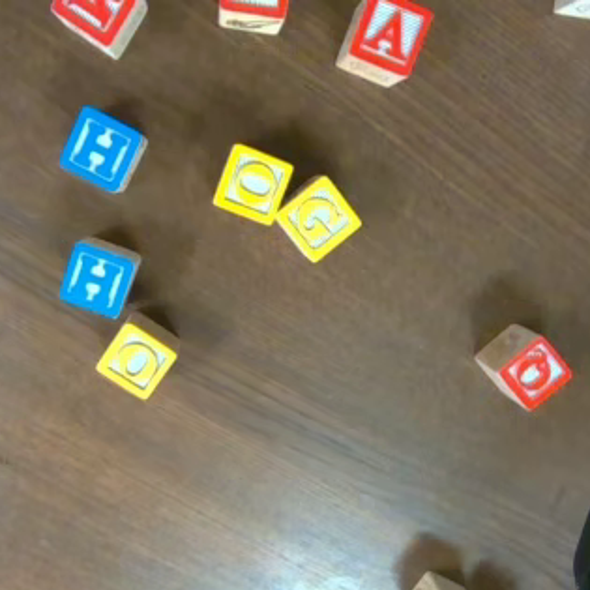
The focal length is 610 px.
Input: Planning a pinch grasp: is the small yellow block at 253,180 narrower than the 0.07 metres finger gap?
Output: Yes
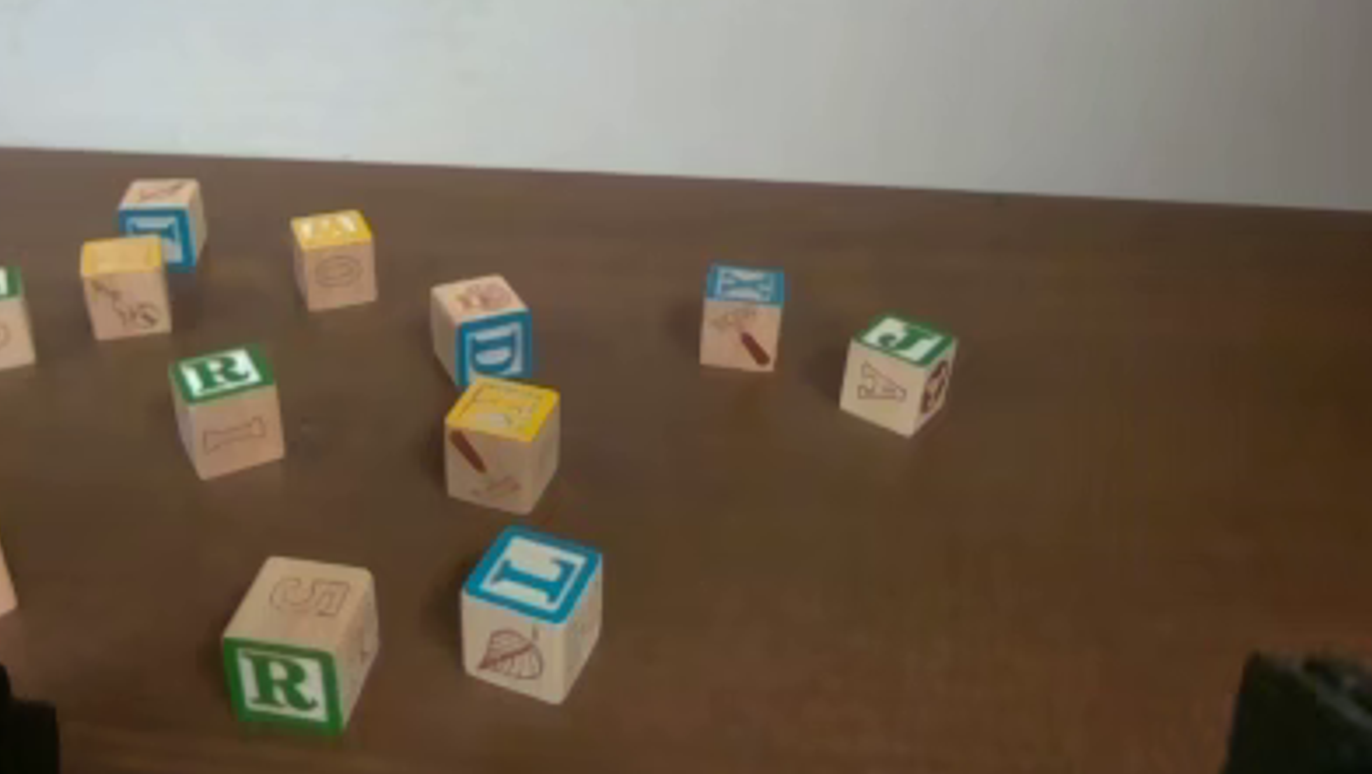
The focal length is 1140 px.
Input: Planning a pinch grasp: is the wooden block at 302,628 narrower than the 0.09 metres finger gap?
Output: Yes
